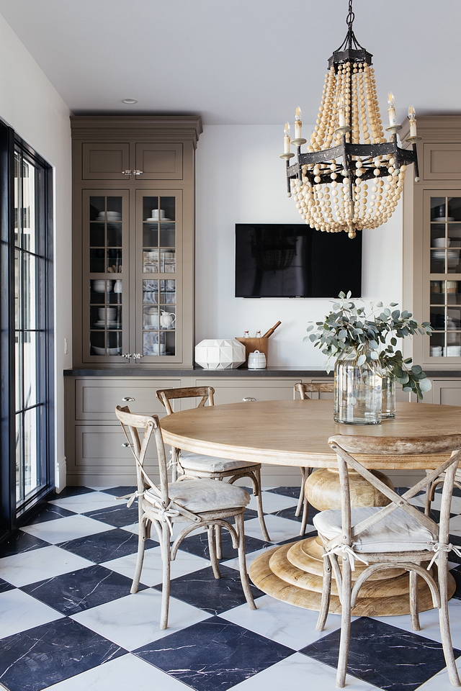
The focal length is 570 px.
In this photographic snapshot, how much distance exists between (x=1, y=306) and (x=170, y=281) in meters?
1.61

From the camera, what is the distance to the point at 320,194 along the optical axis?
2857 millimetres

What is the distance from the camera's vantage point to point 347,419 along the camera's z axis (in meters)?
2.53

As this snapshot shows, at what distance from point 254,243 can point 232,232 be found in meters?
0.25

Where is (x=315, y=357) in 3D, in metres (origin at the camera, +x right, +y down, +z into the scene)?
(0.72, 0.10, 4.81)

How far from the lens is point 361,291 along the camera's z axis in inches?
187

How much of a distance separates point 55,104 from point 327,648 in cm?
383

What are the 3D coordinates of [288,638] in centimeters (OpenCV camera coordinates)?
(22, 110, 216)

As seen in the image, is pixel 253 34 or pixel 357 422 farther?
pixel 253 34

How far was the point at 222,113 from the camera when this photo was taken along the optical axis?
4.52 metres

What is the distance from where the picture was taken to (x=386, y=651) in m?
2.07

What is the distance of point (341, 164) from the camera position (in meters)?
2.56

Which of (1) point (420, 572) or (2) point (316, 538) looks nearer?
(1) point (420, 572)

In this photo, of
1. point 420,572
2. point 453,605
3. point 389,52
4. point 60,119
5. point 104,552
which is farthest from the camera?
point 60,119

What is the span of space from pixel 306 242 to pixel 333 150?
2.19 m

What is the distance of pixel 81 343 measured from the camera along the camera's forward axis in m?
4.49

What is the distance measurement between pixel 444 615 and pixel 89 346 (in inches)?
129

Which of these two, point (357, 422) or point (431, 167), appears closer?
point (357, 422)

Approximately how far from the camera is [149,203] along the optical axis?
450cm

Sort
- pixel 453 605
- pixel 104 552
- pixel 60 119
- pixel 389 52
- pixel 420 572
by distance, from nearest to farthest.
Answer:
pixel 420 572 → pixel 453 605 → pixel 104 552 → pixel 389 52 → pixel 60 119

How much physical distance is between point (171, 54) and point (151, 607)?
312 cm

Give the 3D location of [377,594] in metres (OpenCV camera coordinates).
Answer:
(0.63, 1.07, 2.46)

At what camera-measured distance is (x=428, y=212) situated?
14.5 feet
